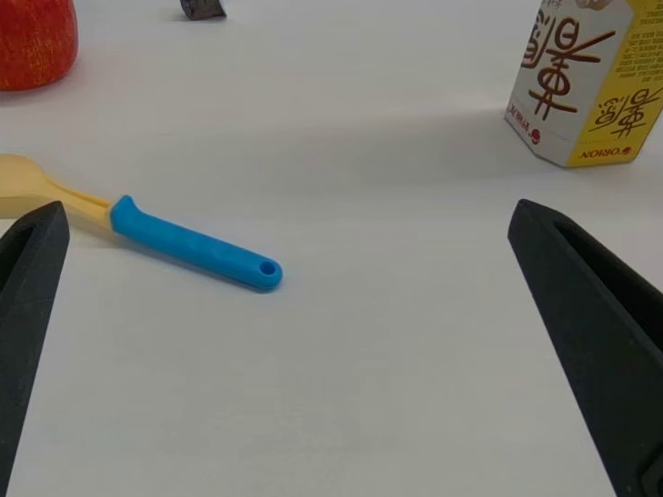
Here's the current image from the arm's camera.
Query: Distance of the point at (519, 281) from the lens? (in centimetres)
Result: 25
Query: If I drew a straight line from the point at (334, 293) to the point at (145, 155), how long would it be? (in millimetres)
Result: 134
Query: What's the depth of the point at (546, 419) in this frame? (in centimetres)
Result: 21
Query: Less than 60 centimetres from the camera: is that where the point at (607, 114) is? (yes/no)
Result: Yes
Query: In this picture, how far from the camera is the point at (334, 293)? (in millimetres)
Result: 240
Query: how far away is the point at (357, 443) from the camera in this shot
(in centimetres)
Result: 19
